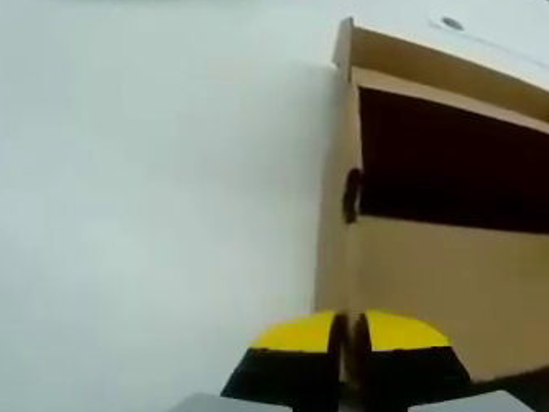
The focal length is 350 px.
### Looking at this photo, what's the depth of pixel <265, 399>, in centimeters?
7.2 centimeters

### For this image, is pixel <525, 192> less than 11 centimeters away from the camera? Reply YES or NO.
NO

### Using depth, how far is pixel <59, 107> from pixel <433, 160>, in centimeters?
32.2 centimeters

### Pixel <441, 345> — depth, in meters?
0.081 meters

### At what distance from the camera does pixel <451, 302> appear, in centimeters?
19.4 centimeters

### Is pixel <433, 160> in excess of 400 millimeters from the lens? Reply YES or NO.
NO

